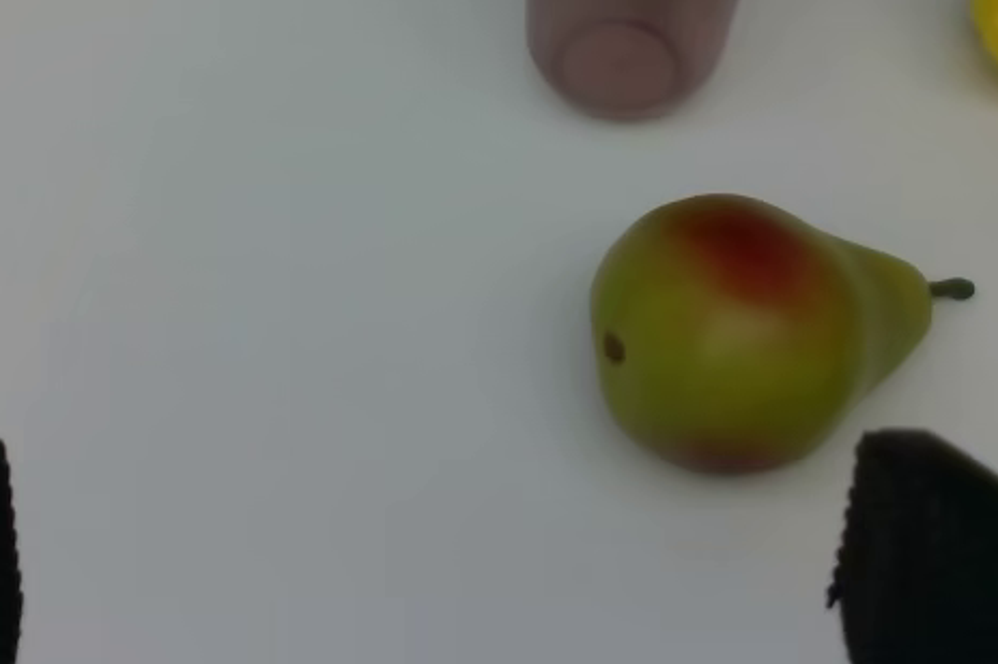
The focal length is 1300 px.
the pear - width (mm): 64
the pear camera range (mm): 276
